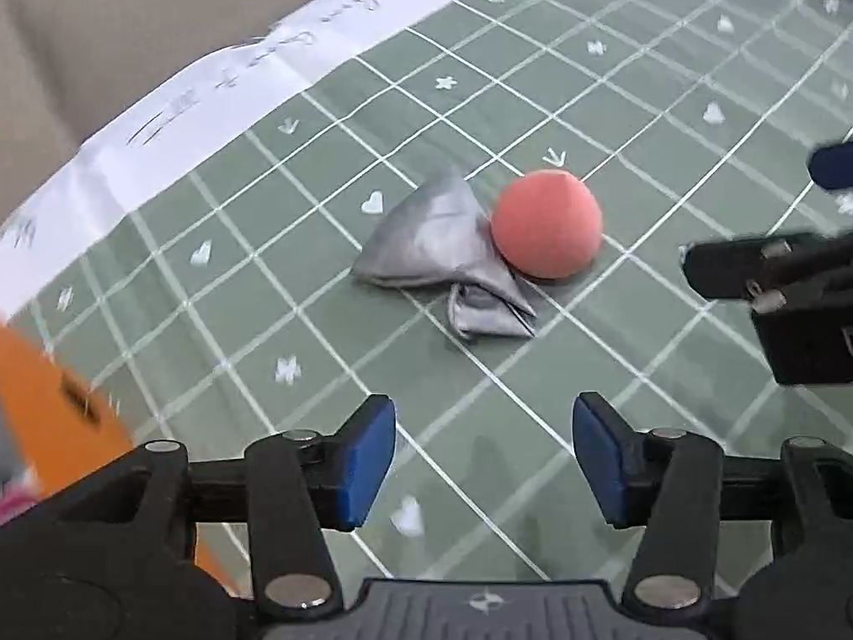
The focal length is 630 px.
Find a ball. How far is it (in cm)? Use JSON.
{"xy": [546, 218], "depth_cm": 27.6}
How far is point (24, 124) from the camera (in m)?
0.447
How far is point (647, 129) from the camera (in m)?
0.348
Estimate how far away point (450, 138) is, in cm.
35.7
